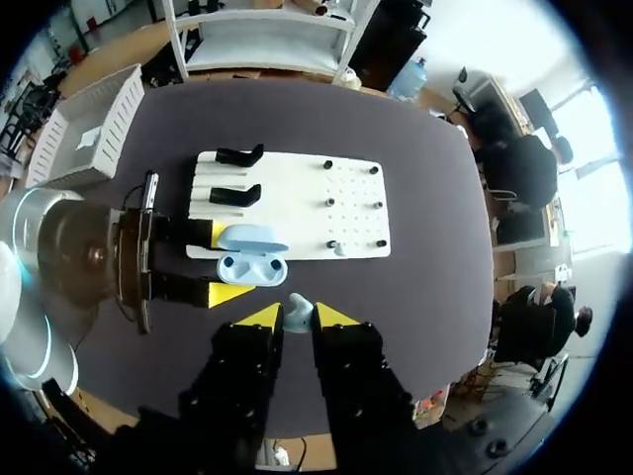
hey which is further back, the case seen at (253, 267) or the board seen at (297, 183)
board
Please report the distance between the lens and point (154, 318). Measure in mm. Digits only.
228
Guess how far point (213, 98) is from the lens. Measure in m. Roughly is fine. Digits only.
0.31
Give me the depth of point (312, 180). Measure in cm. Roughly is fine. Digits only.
30
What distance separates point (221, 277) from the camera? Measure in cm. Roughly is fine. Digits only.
13
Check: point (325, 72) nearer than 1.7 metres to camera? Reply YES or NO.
YES.
